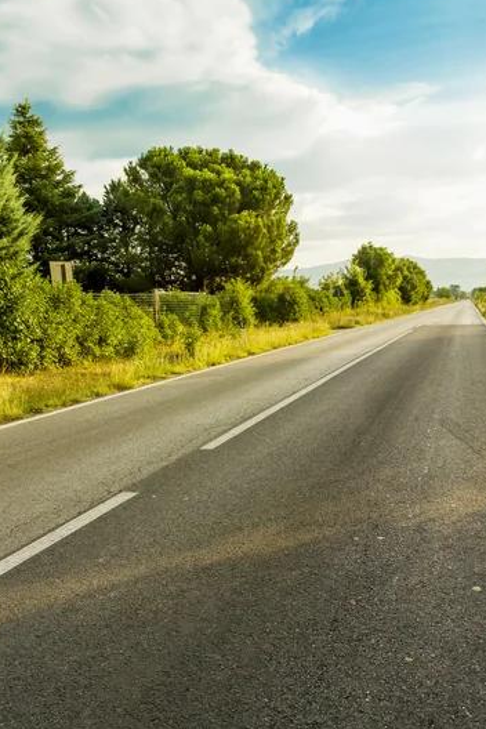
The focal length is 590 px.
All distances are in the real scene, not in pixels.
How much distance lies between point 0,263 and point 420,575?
1418cm

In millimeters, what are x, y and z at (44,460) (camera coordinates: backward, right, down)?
(-6143, -2088, 1011)

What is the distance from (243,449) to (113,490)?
5.85 feet

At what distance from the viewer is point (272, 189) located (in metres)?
39.0

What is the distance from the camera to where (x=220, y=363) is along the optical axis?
54.9 ft

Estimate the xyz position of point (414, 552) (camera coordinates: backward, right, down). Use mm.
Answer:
(-3576, 1055, 1157)

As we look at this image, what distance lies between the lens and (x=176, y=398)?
33.9 feet

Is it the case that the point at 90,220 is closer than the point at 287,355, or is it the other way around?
the point at 287,355

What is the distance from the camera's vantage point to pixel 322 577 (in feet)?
10.7

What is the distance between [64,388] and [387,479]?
7686 millimetres

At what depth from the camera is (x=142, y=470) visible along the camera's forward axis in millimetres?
5642

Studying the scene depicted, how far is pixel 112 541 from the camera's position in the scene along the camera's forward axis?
3.85 metres

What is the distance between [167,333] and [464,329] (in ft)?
57.1

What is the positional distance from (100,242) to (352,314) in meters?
21.7

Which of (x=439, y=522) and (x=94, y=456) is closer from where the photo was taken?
(x=439, y=522)

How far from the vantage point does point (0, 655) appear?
2.60 m

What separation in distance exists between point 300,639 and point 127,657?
2.54 feet

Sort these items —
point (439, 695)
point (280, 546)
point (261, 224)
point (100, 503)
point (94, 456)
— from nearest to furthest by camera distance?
point (439, 695), point (280, 546), point (100, 503), point (94, 456), point (261, 224)

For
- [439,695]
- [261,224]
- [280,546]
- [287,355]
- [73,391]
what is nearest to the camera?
[439,695]

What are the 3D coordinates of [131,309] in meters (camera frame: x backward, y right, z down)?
(-16.94, -3.22, -1.58)

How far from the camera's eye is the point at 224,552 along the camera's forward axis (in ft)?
11.9

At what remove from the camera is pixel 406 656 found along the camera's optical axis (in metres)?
2.50

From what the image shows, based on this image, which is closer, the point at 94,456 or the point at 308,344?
the point at 94,456
